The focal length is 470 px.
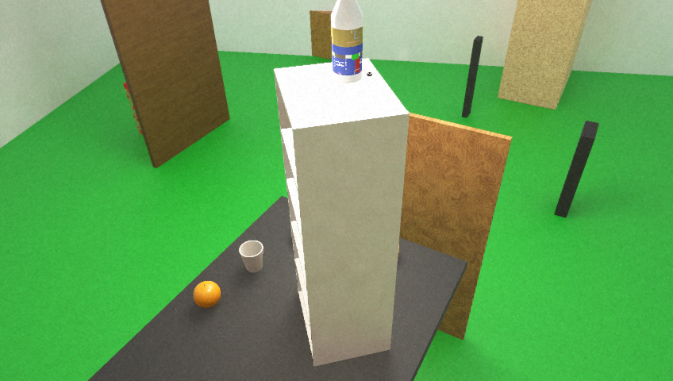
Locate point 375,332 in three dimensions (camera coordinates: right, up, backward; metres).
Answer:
(0.094, -0.341, -1.126)

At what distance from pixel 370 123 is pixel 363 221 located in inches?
8.38

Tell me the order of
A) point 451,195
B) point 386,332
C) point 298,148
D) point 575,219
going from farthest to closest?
point 575,219
point 451,195
point 386,332
point 298,148

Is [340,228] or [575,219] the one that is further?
[575,219]

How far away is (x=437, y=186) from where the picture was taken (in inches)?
63.44

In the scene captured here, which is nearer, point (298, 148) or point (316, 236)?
point (298, 148)

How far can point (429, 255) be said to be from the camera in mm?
1437

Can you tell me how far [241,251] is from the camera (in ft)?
4.530

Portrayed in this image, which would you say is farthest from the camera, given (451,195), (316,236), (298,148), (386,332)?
(451,195)

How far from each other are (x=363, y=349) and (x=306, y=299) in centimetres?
19.0

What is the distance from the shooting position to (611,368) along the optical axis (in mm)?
1869

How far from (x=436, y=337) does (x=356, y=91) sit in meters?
1.458

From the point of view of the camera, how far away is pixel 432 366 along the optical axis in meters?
1.894

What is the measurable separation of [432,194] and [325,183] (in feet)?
2.917

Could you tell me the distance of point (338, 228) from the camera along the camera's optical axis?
0.894 m

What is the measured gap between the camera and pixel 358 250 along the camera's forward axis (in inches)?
37.11

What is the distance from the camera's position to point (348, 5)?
31.43 inches

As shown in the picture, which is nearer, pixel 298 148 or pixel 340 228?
pixel 298 148

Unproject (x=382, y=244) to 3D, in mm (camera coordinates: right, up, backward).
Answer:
(92, -110, -949)

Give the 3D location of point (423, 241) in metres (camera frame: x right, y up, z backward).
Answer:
(0.330, -0.194, -1.787)

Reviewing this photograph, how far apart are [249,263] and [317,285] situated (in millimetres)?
445

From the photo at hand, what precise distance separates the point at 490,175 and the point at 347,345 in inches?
28.17

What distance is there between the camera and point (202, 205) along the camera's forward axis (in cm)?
274.1
